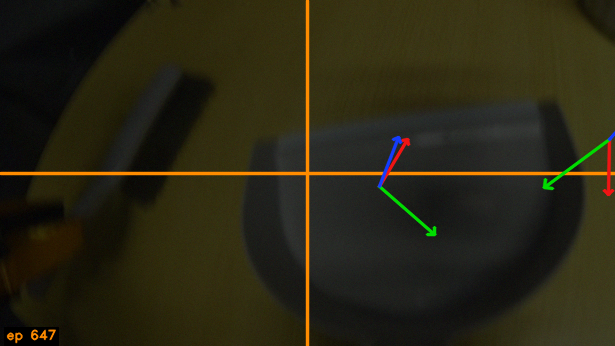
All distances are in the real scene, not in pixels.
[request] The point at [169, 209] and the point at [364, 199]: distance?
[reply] About 16.7 centimeters
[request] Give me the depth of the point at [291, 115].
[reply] About 26.8 centimeters
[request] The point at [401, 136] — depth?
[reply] About 20.6 centimeters
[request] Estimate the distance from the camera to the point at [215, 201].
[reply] About 26.3 centimeters
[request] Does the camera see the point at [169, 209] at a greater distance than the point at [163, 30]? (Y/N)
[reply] N
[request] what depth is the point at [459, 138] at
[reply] About 19.4 centimeters
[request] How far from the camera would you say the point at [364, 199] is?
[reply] About 20.8 centimeters
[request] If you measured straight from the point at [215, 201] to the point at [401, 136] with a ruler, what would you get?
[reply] About 14.6 centimeters
